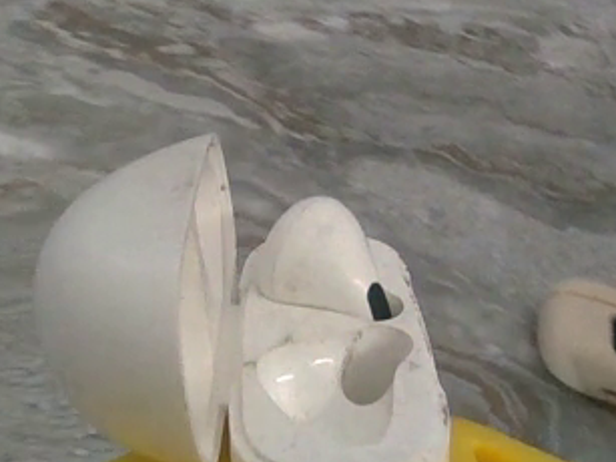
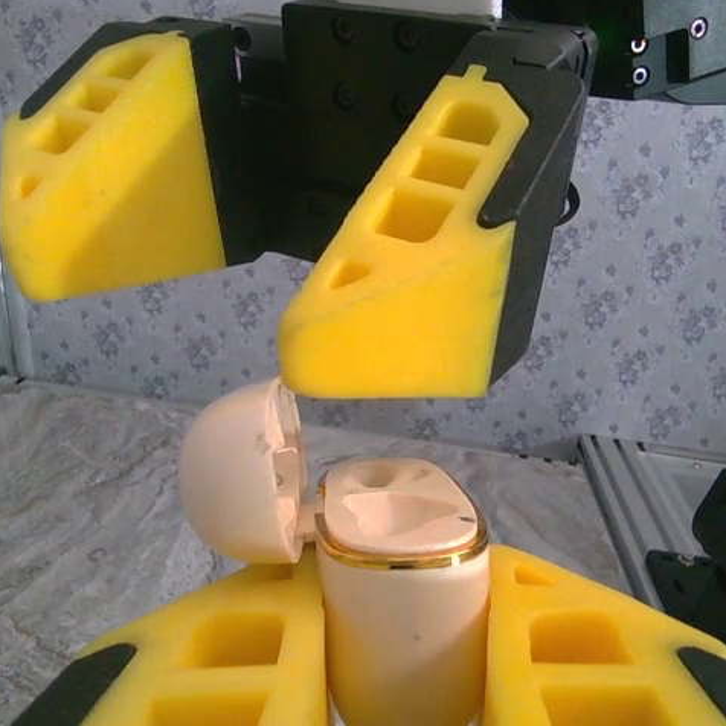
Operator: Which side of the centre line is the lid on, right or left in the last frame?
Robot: Left
